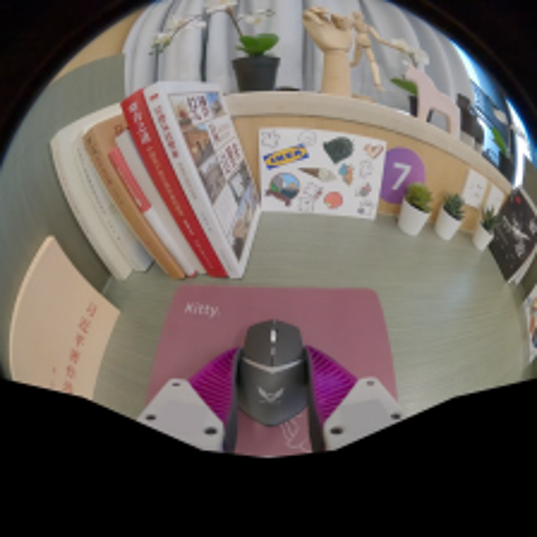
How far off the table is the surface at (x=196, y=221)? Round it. The surface at (x=196, y=221) is 9 cm above the table.
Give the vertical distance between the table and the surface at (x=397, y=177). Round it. Relative to the table, the height of the surface at (x=397, y=177) is 9 cm.
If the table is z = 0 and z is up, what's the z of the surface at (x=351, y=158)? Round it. The surface at (x=351, y=158) is 11 cm above the table.
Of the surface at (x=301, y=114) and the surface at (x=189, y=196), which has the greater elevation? The one that's higher is the surface at (x=301, y=114).
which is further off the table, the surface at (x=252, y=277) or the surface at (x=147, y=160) Of the surface at (x=252, y=277) and the surface at (x=147, y=160), the surface at (x=147, y=160) is higher.
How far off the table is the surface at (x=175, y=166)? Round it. Relative to the table, the height of the surface at (x=175, y=166) is 16 cm.
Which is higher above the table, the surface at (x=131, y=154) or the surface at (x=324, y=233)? Of the surface at (x=131, y=154) and the surface at (x=324, y=233), the surface at (x=131, y=154) is higher.
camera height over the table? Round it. The camera is 21 cm above the table.
